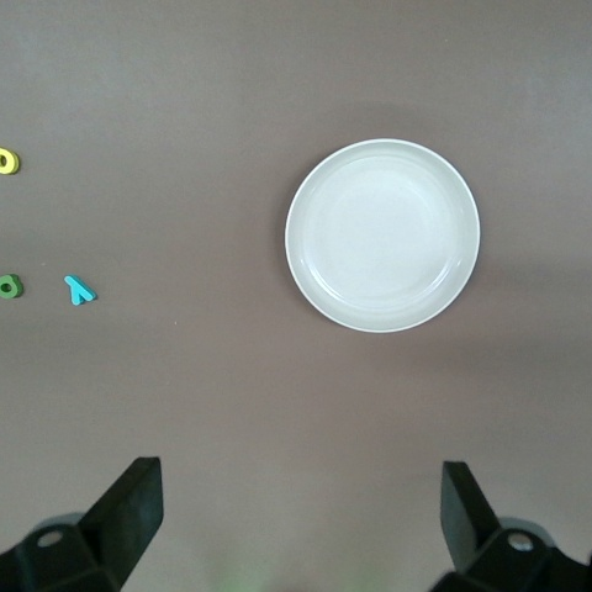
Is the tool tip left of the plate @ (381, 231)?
Yes.
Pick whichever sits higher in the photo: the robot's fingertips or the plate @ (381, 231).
The plate @ (381, 231).
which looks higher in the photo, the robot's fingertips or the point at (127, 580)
The robot's fingertips.
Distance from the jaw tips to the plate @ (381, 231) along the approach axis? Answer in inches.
13.7
